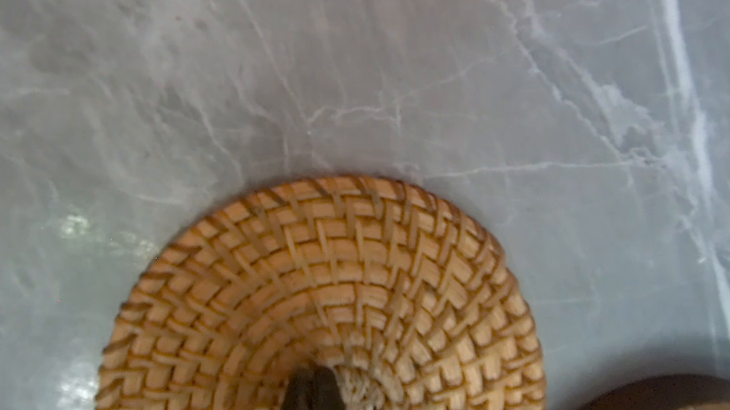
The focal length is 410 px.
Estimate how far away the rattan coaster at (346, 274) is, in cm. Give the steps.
Real size ≈ 10.3 cm
Edge pixels: (104, 354), (540, 354)
Apparent size = 540 - 104 = 436 px
Distance = focal length × real size / apparent size = 410 × 10.3 / 436 = 9.7 cm
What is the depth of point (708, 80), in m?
0.105
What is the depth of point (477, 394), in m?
0.098
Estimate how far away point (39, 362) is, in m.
0.095
